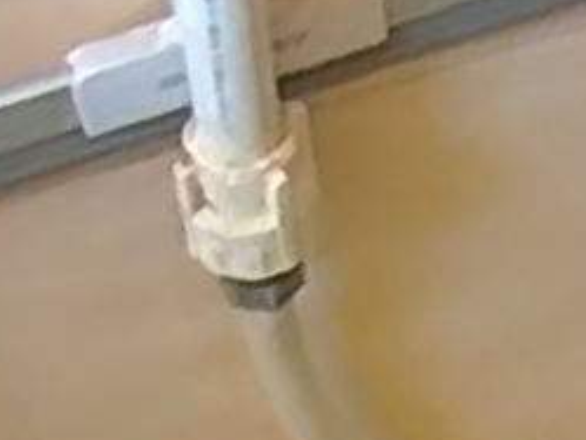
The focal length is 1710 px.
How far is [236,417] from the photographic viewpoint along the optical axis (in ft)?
2.19

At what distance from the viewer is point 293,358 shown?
0.61m

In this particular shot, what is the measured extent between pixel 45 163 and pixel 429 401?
0.773 feet

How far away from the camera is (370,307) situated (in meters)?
0.66

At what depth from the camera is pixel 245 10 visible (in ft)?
1.58

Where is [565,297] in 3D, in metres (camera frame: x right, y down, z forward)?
(0.114, 0.032, 0.707)

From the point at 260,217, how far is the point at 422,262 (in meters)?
0.14

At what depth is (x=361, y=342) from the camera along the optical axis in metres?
0.67

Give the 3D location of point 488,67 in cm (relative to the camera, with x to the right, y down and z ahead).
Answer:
(6.7, -5.2, 58.5)

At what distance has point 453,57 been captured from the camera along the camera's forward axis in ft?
1.88

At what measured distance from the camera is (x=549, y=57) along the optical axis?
1.954 feet

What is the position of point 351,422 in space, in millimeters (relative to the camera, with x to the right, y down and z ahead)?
(23, 79, 666)

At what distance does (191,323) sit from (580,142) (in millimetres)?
162

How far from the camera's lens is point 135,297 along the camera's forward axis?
2.002 ft

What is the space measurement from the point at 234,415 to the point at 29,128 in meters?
0.18

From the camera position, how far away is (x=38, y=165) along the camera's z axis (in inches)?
21.55
